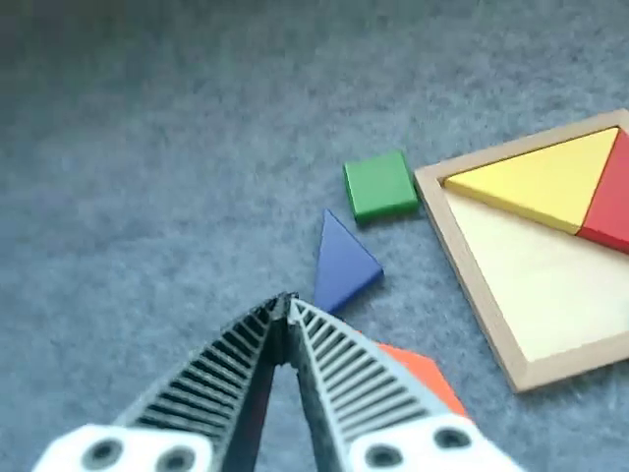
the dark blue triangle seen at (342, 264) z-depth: 22.9 centimeters
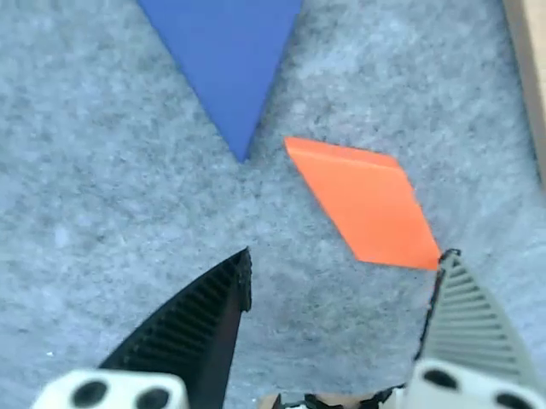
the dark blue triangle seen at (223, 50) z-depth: 8.7 centimeters
